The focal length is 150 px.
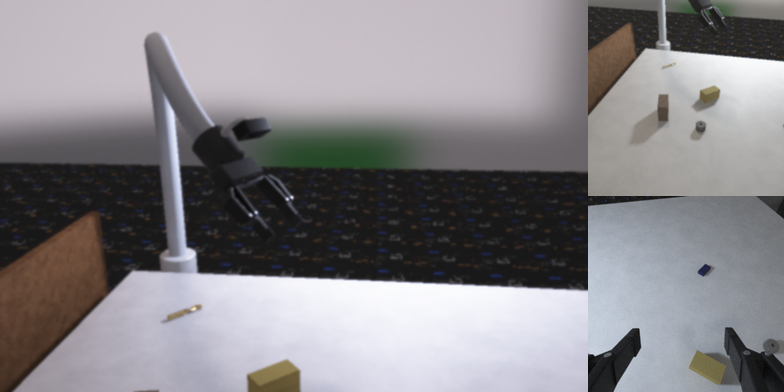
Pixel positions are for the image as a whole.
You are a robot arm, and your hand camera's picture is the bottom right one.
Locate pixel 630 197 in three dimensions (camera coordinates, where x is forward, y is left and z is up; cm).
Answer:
(237.3, 85.2, 148.1)

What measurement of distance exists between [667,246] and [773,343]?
1.673 ft

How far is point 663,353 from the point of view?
0.390m

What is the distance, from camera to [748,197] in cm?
90.2

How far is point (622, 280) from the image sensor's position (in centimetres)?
52.0

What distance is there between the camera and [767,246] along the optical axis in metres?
0.646

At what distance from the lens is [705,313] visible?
0.454 meters

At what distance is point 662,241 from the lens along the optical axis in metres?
0.638

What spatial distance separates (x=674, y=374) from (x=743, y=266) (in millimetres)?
446

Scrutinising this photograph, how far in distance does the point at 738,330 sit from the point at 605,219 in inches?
29.34

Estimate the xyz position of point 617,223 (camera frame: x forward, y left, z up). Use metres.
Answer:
(0.702, 0.309, 0.320)

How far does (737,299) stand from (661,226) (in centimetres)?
48.6

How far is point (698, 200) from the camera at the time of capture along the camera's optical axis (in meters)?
0.856

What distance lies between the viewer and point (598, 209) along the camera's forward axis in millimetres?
758

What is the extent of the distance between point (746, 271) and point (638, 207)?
0.635 meters

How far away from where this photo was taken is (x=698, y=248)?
0.621 metres

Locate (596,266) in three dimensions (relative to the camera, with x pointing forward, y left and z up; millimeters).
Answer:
(551, 315, 95)
